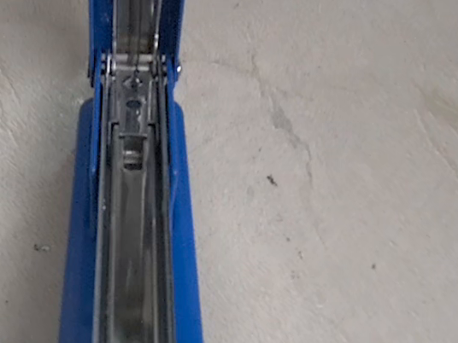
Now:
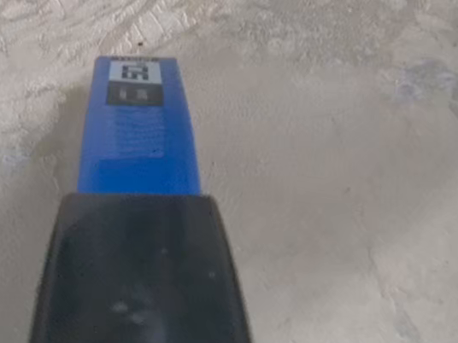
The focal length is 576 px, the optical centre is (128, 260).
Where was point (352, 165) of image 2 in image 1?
out of view
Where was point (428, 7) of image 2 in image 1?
out of view
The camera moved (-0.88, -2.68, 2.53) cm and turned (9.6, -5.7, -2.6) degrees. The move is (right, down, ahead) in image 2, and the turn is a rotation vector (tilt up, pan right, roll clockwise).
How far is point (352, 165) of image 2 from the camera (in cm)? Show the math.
In image 1: out of view, so can't triangulate
Estimated depth ~ 19.3 cm
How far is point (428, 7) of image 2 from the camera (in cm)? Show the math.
In image 1: out of view, so can't triangulate
Estimated depth ~ 23.7 cm
